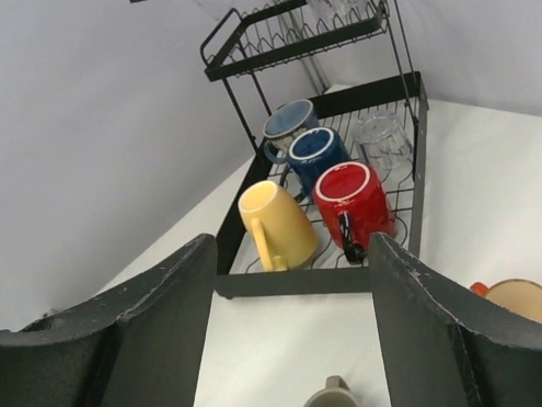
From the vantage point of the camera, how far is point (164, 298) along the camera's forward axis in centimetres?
9.4

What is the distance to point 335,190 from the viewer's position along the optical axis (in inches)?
20.38

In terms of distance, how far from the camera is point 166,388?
3.86 inches

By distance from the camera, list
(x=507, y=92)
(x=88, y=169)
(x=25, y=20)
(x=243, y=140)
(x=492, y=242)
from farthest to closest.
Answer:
(x=243, y=140) → (x=88, y=169) → (x=25, y=20) → (x=507, y=92) → (x=492, y=242)

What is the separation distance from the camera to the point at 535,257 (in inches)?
17.81

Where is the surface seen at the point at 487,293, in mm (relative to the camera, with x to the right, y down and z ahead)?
(207, 86, 398)

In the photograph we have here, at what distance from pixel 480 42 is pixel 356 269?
0.389 meters

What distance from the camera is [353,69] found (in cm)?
88.2

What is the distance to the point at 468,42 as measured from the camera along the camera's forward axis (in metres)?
0.609

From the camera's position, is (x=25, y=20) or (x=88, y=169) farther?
(x=88, y=169)

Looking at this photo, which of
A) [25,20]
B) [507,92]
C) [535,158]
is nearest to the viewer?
[535,158]

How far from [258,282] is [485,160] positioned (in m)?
0.358

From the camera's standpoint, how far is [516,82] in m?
0.592

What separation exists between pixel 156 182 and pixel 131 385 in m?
0.820

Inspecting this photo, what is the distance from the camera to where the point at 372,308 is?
0.508m

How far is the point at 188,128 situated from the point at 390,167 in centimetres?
45.1

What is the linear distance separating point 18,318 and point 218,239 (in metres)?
0.456

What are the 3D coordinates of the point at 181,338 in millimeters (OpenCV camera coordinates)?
(-22, 33, 107)

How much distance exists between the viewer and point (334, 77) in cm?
95.6

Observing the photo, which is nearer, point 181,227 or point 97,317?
point 97,317

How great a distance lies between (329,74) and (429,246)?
1.830 feet

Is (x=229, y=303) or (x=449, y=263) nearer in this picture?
(x=449, y=263)

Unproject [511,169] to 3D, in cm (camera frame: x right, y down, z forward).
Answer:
(32.4, -4.5, 55.2)
